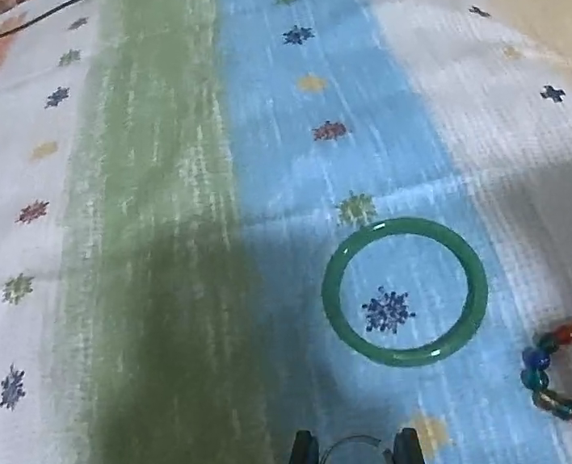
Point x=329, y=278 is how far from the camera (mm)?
Somewhere near 230 mm.
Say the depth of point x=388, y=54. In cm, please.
I'd estimate 32.4 cm.
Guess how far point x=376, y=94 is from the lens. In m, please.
It's roughly 0.299 m from the lens.
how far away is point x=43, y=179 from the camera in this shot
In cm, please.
Depth: 30.1 cm.
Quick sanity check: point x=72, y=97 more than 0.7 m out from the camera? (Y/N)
N
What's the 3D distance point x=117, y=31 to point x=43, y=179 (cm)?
That's roughly 17.3 cm.
